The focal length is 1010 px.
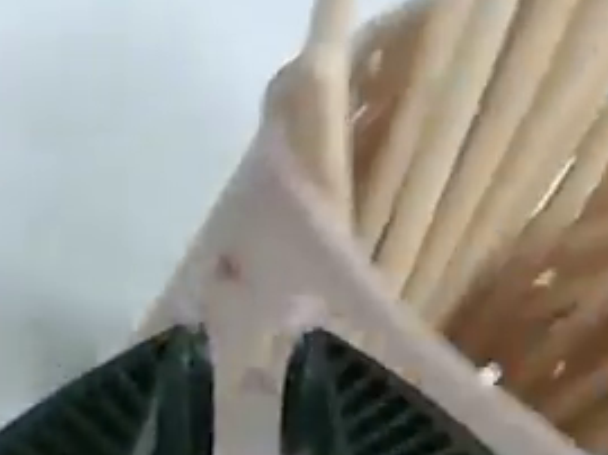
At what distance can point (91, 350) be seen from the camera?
0.296 metres

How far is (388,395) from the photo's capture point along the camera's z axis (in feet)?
0.387

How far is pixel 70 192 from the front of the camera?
1.067 ft

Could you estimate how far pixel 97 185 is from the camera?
33.1cm

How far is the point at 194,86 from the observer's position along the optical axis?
14.86 inches

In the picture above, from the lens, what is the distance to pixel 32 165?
32.4 cm

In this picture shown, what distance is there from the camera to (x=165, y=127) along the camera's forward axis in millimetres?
359

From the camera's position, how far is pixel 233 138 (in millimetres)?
371

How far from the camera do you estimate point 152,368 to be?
4.82 inches
